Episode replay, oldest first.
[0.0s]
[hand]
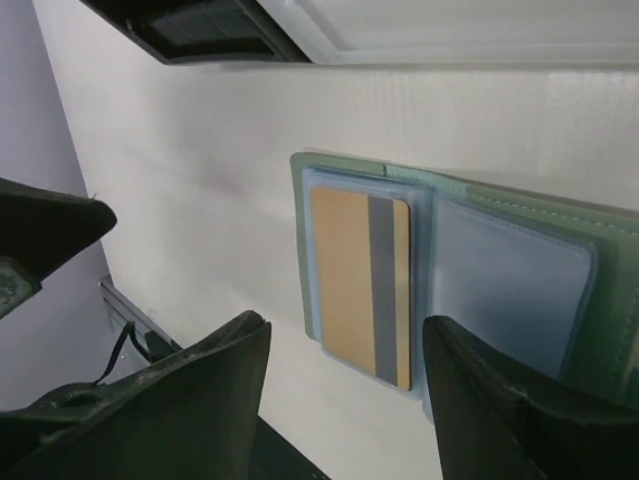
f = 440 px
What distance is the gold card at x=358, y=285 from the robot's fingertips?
about 0.050 metres
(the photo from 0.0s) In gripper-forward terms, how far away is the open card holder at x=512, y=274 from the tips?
about 0.009 metres
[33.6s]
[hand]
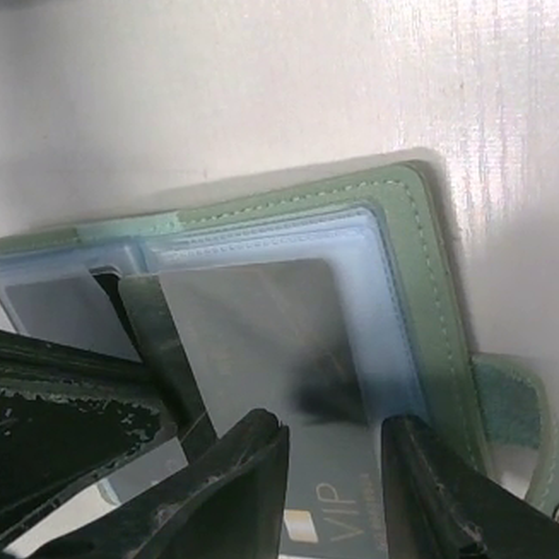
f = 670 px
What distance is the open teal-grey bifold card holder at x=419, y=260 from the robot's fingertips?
about 0.041 metres
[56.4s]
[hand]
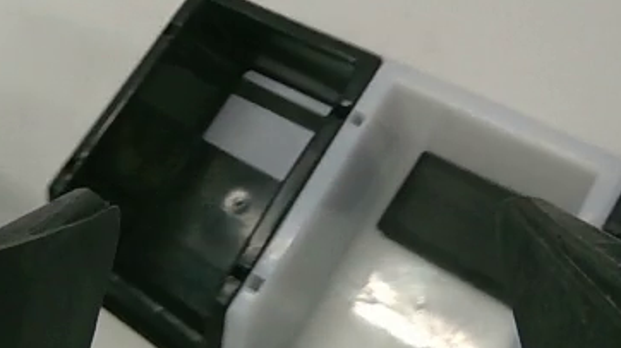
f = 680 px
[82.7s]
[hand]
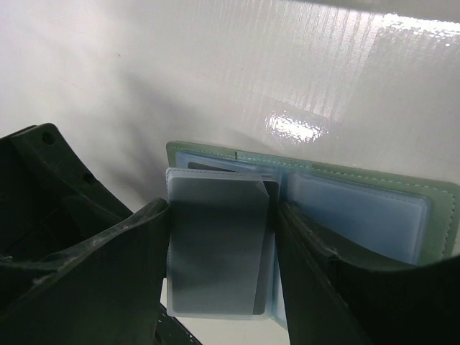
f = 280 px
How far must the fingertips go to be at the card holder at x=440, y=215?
about 0.094 metres
